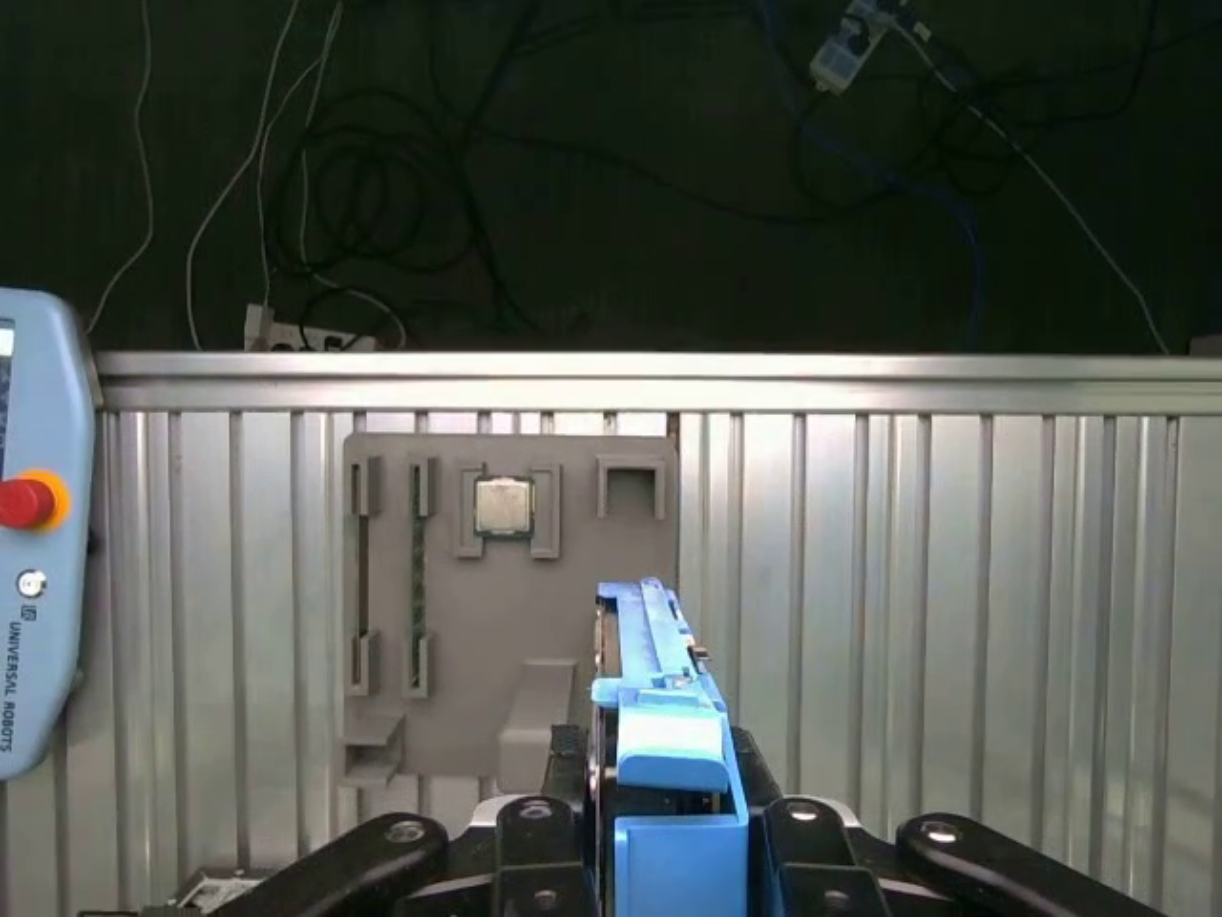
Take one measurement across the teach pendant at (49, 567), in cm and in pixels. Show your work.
Real size ≈ 27.2 cm
Endpoints: (49, 295), (49, 744)
Apparent size = 744 - 295 = 449 px
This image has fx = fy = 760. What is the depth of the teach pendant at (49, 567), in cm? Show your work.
Depth = focal length * real size / apparent size = 760 * 27.2 / 449 = 46.0 cm
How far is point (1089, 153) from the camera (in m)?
1.294
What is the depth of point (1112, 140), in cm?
129.2
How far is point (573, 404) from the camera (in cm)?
47.7
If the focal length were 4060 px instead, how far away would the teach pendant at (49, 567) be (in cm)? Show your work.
Depth = focal length * real size / apparent size = 4060 * 27.2 / 449 = 246.0 cm
